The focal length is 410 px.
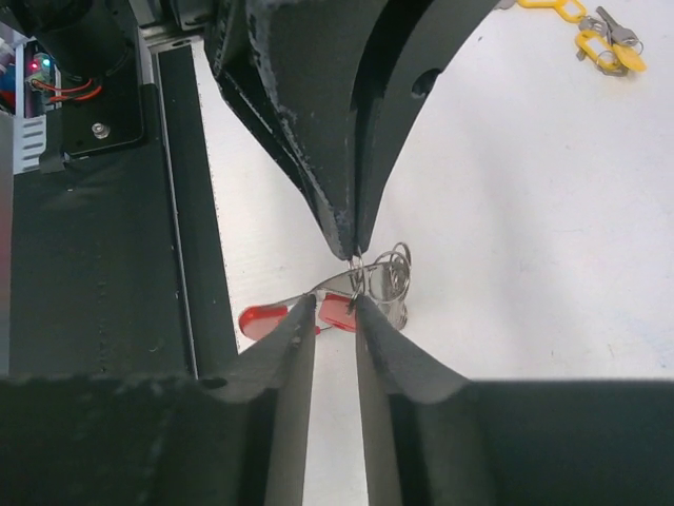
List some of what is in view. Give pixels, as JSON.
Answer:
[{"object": "coil", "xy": [392, 269]}]

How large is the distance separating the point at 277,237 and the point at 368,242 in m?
0.187

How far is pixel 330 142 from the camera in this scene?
0.103m

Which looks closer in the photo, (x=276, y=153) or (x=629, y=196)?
(x=276, y=153)

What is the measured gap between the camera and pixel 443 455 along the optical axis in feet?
0.122

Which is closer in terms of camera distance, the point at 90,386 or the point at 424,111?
the point at 90,386

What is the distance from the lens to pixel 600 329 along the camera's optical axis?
30.3cm

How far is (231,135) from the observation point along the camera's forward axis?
36.3cm

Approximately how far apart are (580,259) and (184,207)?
322 mm

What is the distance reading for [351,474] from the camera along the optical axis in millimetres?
277

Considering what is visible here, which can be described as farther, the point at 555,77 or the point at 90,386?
the point at 555,77

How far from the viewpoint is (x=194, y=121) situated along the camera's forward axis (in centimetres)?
37.0

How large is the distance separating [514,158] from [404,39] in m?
0.302

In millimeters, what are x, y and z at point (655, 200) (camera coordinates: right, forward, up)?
(260, 333, 47)

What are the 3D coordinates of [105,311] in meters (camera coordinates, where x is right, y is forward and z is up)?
(-0.177, 0.311, -0.040)

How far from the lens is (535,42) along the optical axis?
1.260 ft

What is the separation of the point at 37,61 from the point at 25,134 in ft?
0.284

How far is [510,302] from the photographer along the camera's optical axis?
0.311 m
